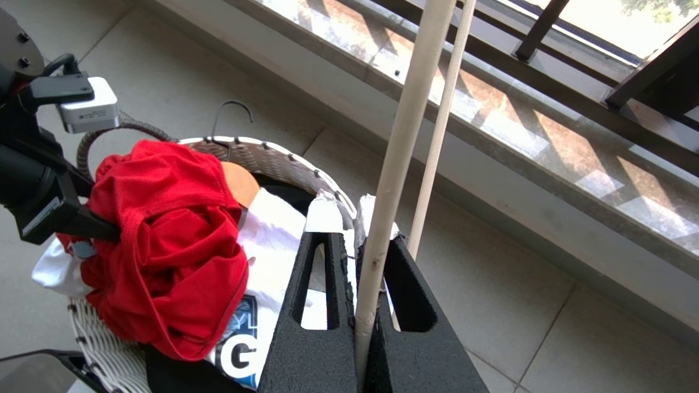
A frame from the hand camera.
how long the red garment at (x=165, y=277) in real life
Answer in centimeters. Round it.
I'd guess 23 centimeters.
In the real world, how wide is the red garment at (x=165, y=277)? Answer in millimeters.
Around 149 millimeters, I'd say.
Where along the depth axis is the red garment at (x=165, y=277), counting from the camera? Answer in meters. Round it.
It's about 0.42 meters away.
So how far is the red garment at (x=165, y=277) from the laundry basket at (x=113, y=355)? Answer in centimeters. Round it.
It's about 15 centimeters.
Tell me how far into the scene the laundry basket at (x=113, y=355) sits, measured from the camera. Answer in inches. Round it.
It's about 19 inches away.
